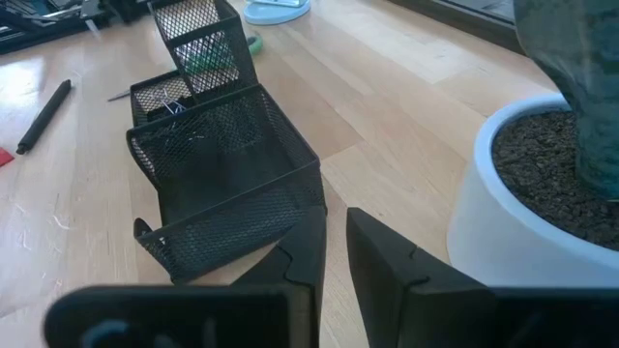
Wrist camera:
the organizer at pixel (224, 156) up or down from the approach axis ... down
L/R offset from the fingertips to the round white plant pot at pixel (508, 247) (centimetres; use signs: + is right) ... 7.0
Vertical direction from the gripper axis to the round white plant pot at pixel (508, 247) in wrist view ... down
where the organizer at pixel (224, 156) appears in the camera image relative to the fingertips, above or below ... above
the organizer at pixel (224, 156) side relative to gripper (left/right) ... left
